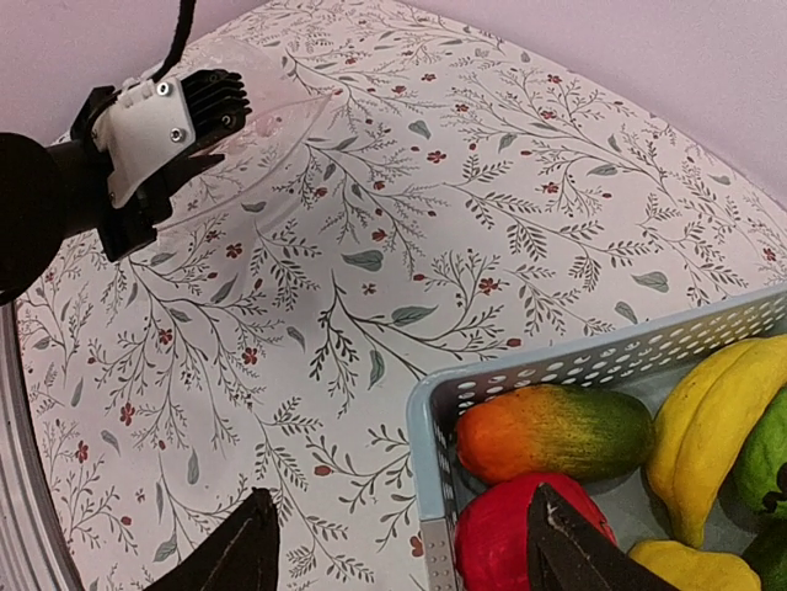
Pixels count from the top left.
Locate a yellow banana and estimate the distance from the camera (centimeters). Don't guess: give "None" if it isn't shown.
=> (713, 419), 16.6cm
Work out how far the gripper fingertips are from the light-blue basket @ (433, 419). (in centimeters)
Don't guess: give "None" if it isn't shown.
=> 9.1cm
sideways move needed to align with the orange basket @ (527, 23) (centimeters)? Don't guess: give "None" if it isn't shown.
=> None
